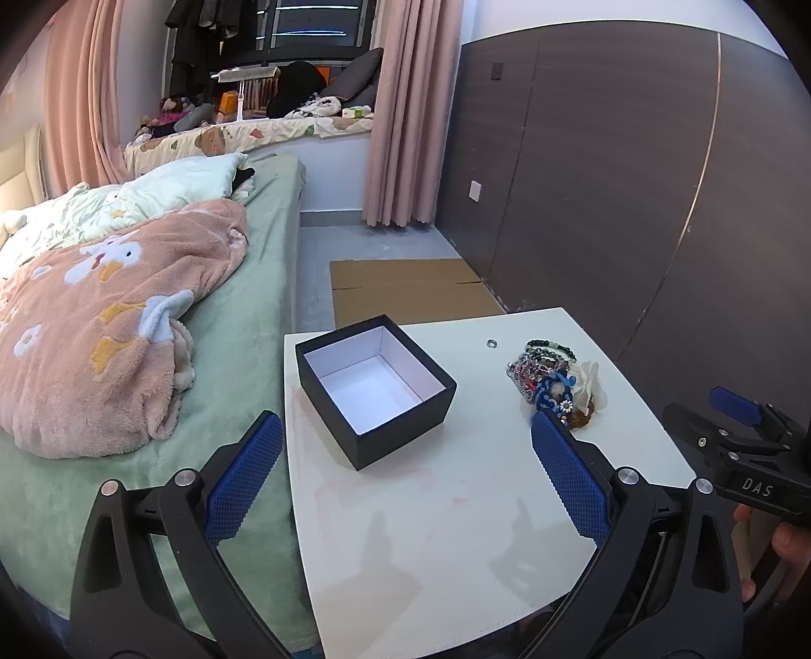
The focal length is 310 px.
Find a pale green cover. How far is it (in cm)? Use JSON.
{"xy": [237, 328], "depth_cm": 37.8}
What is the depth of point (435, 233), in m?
1.840
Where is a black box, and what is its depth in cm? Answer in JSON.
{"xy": [373, 385], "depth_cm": 33.0}
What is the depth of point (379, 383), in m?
0.334
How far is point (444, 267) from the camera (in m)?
1.516
